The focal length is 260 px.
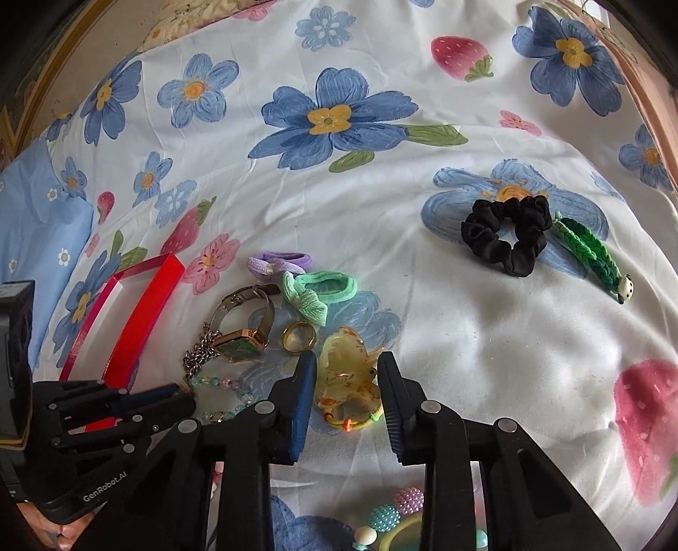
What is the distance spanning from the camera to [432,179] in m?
0.229

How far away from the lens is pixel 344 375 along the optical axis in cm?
11.7

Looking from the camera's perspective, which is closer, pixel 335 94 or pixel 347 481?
pixel 347 481

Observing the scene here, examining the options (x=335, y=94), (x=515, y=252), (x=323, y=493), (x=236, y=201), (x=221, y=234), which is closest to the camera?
(x=323, y=493)

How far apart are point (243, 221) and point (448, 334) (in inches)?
9.24

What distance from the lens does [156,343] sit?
19.9cm

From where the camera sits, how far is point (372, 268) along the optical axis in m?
0.177

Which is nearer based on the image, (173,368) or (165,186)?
(173,368)

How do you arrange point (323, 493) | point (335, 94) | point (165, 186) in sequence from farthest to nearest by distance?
1. point (165, 186)
2. point (335, 94)
3. point (323, 493)

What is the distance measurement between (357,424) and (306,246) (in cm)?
14.0

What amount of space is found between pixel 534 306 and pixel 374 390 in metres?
0.105

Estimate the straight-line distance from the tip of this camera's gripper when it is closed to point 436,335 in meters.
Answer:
0.052

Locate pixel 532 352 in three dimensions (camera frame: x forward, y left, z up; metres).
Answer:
(0.112, -0.102, -0.033)

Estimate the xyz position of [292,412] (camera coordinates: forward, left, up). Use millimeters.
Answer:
(76, 17, -39)

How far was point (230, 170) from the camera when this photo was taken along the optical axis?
367 millimetres

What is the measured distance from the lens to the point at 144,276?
0.287m

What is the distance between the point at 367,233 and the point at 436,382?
0.390 feet

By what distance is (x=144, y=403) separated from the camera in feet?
0.406

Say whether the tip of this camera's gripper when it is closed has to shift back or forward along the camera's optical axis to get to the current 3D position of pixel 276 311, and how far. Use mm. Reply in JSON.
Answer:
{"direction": "forward", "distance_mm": 52}

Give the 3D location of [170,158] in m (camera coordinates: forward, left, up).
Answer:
(0.418, 0.374, 0.285)

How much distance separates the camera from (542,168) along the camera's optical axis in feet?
0.690

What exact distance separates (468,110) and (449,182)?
216 millimetres

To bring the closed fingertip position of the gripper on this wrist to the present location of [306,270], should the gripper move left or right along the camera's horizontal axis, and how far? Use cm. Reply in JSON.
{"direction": "left", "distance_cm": 2.9}

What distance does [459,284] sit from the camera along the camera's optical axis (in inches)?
5.90

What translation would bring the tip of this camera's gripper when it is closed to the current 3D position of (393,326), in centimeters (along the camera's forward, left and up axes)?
(2.0, -2.8, 1.6)

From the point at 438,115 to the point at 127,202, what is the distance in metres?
0.690

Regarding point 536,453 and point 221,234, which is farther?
point 221,234
